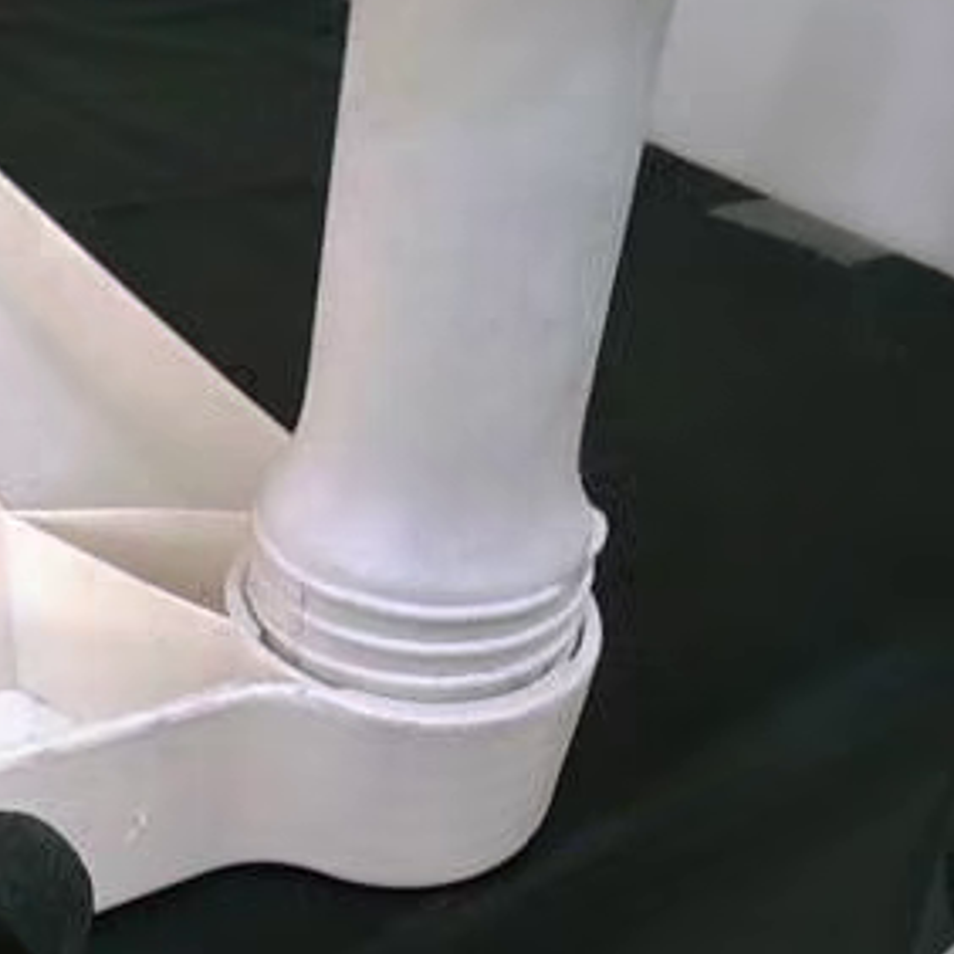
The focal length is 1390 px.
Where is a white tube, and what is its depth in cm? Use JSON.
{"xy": [424, 519], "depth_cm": 19.2}
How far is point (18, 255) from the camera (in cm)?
30.6
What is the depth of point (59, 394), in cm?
29.0
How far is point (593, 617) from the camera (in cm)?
21.6
